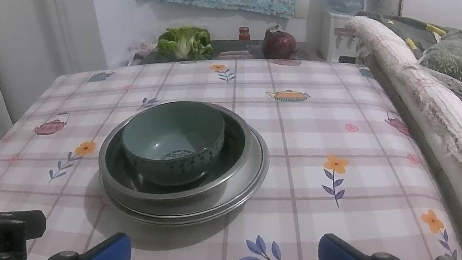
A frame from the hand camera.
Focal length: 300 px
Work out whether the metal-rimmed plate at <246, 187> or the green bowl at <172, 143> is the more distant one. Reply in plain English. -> For the metal-rimmed plate at <246, 187> versus the green bowl at <172, 143>, the deeper object is the green bowl.
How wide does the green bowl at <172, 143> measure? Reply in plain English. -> Measured across, the green bowl at <172, 143> comes to 11.0 centimetres.
